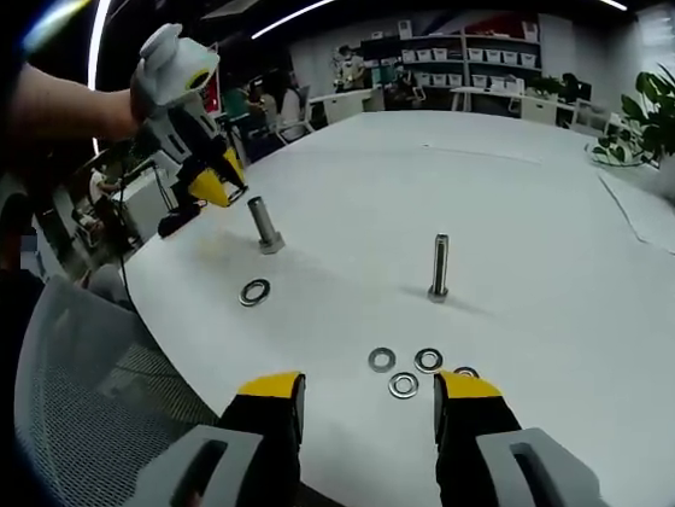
What's the distance to the taller thin stud @ (439,266) from the camera position?
A. 17.6 cm
B. 9.8 cm
A.
Distance from the taller thin stud @ (439,266) to the white table @ (535,217)?
A. 28.8 cm
B. 19.5 cm
B.
Which has more distance from the camera: the surface at (327,467) or the surface at (259,286)?
A. the surface at (259,286)
B. the surface at (327,467)
A.
